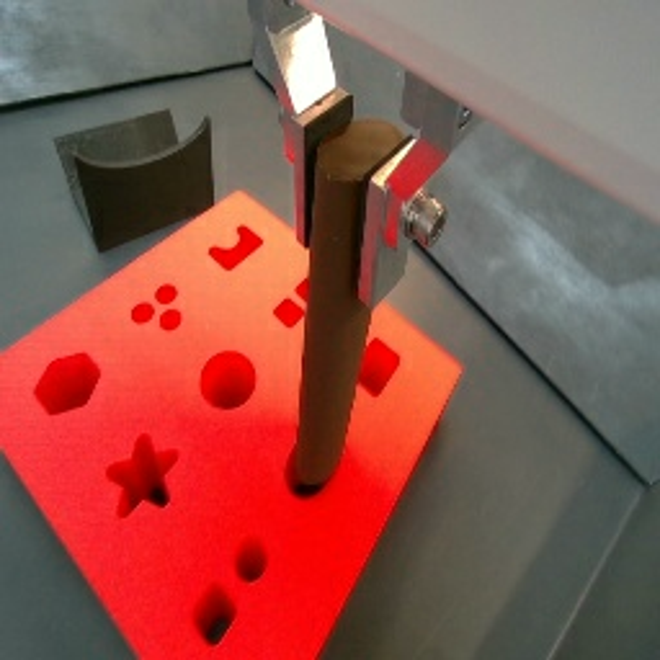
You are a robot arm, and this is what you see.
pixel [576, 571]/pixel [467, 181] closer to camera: pixel [576, 571]
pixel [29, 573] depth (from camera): 23 cm
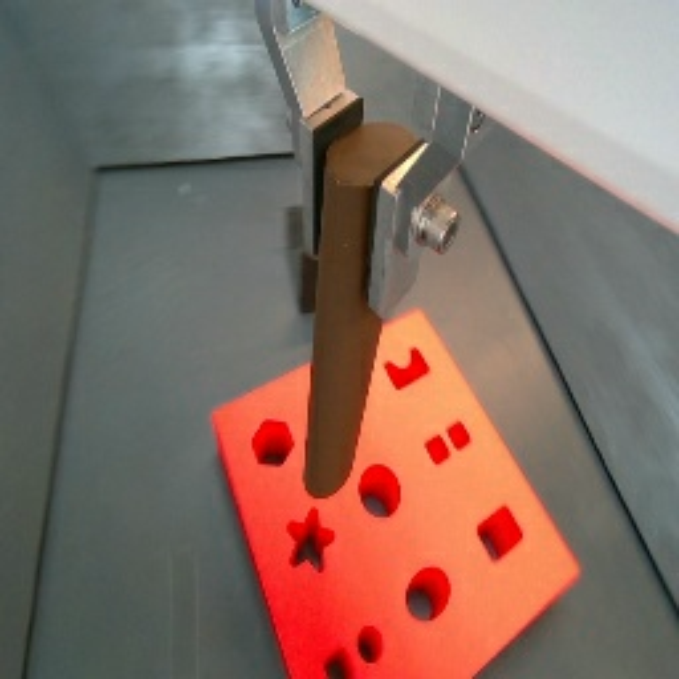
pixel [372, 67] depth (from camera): 63 cm
